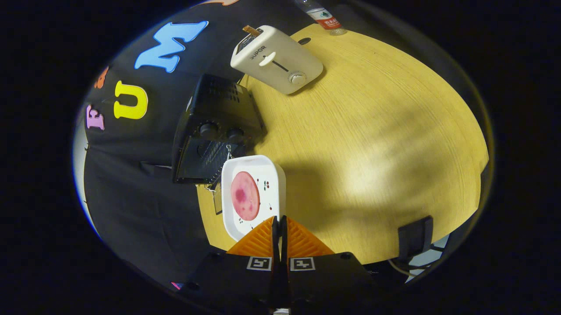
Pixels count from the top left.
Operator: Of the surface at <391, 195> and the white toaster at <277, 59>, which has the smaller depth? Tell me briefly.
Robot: The surface at <391, 195>, by the look of it.
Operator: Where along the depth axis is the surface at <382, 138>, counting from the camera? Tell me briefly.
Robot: It's about 6.9 in away.
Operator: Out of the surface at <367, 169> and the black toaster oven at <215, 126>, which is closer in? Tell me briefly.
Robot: I'd say the surface at <367, 169>.
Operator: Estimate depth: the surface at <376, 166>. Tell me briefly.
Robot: 7.0 in.
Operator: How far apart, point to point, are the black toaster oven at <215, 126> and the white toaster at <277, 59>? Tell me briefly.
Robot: About 7.8 in apart.
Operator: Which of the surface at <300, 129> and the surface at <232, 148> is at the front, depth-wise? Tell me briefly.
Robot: The surface at <300, 129> is closer.
